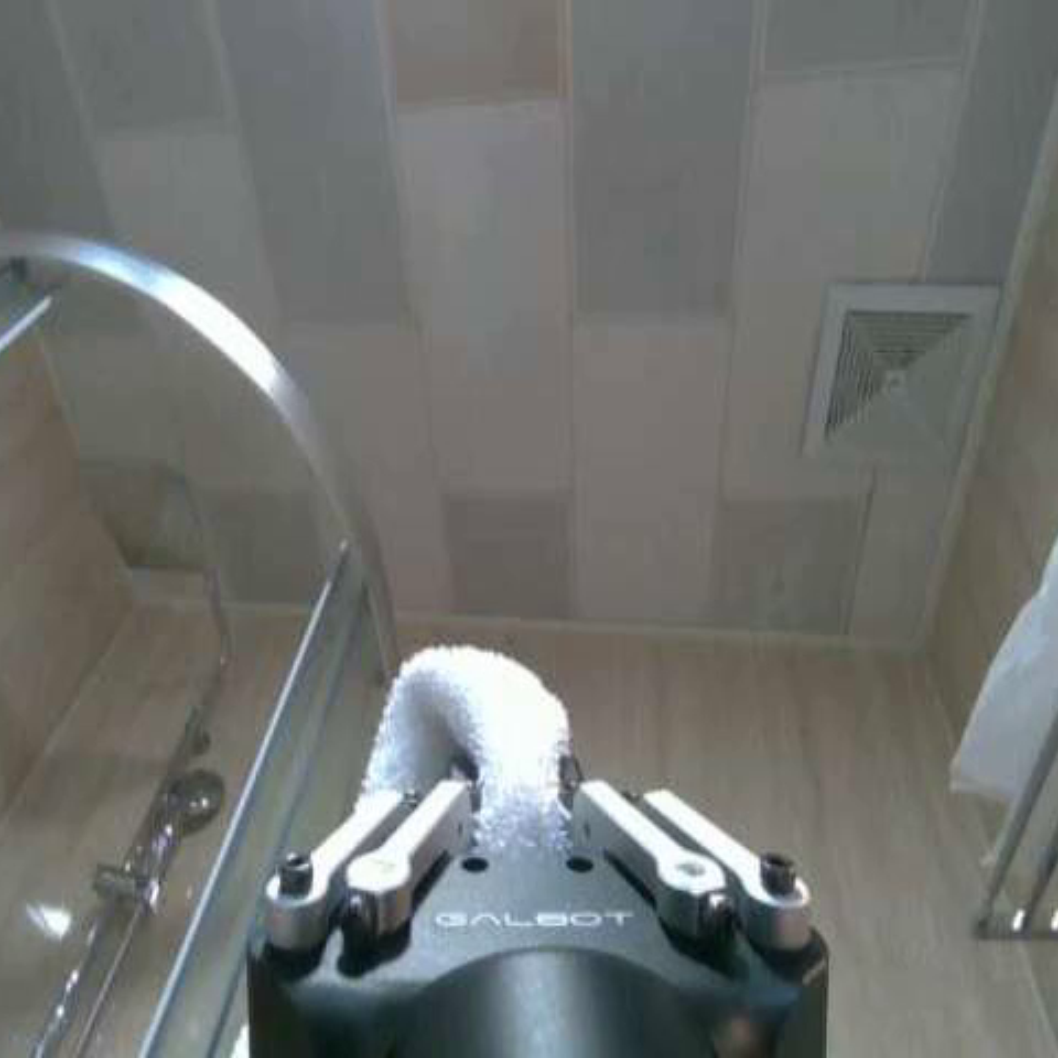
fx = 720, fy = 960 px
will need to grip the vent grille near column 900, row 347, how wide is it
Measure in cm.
28 centimeters
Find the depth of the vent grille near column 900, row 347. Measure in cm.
133 centimeters
